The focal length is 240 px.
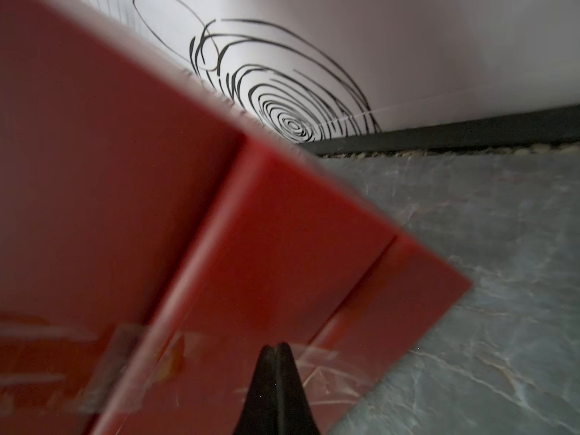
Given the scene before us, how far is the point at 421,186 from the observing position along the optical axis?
0.193 m

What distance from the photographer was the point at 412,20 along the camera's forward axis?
0.166 meters

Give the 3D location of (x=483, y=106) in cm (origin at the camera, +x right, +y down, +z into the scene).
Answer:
(14.6, -7.8, 19.3)

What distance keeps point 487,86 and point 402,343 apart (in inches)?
6.85

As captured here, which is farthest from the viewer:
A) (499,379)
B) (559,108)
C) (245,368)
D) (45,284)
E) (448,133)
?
(448,133)

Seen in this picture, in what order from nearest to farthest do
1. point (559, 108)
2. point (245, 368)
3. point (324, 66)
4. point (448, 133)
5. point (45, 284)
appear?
point (45, 284) → point (245, 368) → point (559, 108) → point (448, 133) → point (324, 66)

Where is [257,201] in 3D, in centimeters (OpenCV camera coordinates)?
(-1.0, -0.5, 7.5)

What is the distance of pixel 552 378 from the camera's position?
0.113 meters

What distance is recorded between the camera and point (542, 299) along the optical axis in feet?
0.406

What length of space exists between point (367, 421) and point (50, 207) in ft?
0.650

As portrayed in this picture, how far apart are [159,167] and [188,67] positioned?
1.297 feet

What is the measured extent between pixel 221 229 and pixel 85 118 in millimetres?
42

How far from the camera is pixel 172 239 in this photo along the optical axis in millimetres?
76

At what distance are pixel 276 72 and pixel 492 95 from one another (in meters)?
0.207

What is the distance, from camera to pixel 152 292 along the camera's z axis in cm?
8.0

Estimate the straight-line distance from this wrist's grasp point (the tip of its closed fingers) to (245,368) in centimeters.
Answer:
2.0

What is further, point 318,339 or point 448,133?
point 448,133

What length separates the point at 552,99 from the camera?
0.540 feet

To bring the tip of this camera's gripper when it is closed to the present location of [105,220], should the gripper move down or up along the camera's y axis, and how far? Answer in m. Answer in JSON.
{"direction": "up", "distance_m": 0.050}

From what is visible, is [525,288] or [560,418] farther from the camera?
[525,288]

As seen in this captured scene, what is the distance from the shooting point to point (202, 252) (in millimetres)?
76

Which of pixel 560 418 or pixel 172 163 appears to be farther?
pixel 560 418

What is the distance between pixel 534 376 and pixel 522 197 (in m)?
0.084

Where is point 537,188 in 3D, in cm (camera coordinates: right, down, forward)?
(13.3, -1.5, 14.0)

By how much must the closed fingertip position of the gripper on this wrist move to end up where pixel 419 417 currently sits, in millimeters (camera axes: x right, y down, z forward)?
(78, 55, 47)

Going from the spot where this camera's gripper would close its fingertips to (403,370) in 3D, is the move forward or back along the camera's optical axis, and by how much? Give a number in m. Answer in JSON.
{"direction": "forward", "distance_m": 0.062}

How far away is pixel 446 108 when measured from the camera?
212mm
